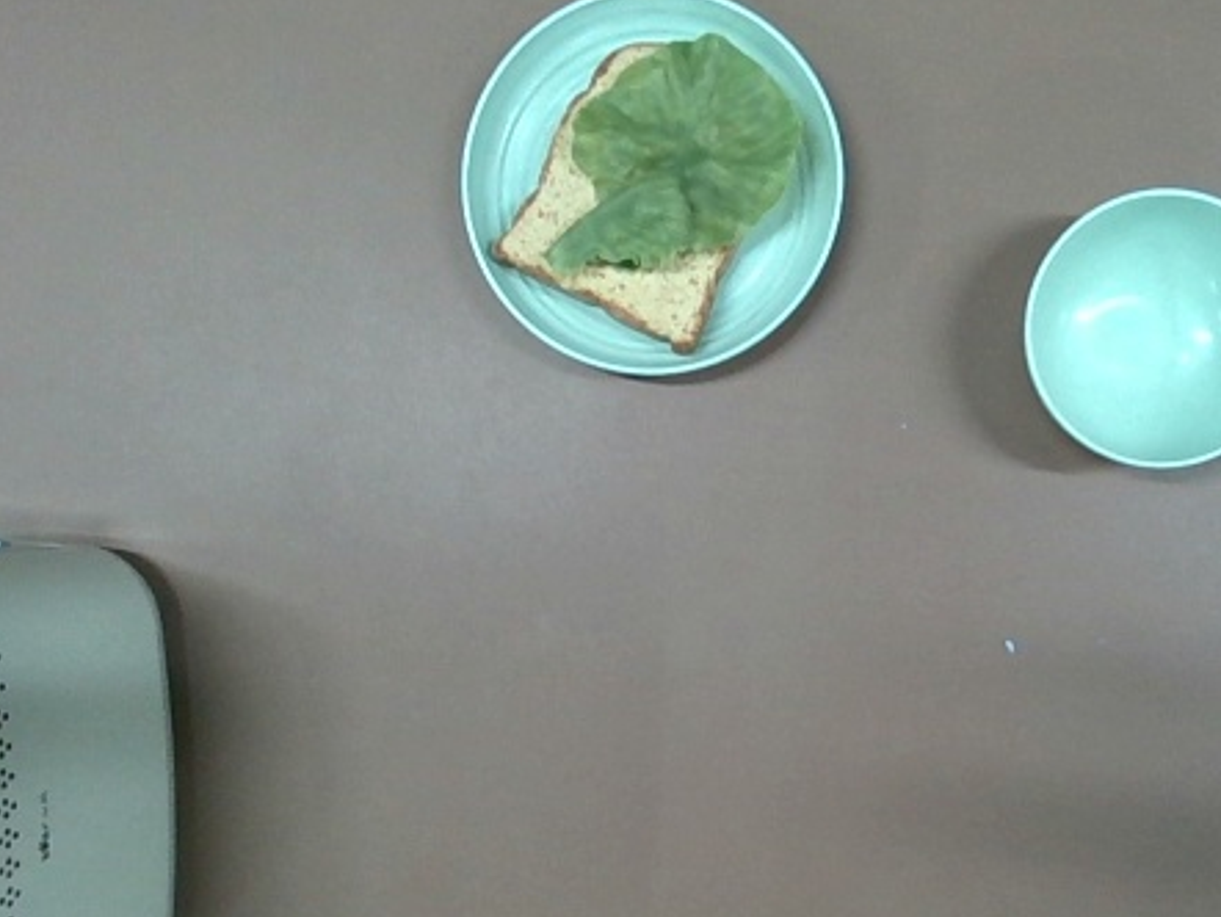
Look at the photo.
If a cloth is pulled across the picture starting from the right edge, which gets covered first: the toaster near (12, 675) or the lettuce leaf? Answer: the lettuce leaf
For a loop over y counting down from height-1 in top-left-origin pixel coordinates, which is reached first, the toaster or the lettuce leaf? Answer: the toaster
Scanning the photo bottom row first and moving up, which gets encountered later, the lettuce leaf or the toaster? Answer: the lettuce leaf
If you were moving the toaster instead, would you move it right or left, as the camera sees it, to put it dead centre? Answer: right
Suppose the pale green bowl near (1167, 310) and a cup placed at the exact middle of the image trade positions. Which way does the cup travel, left or right? Answer: right
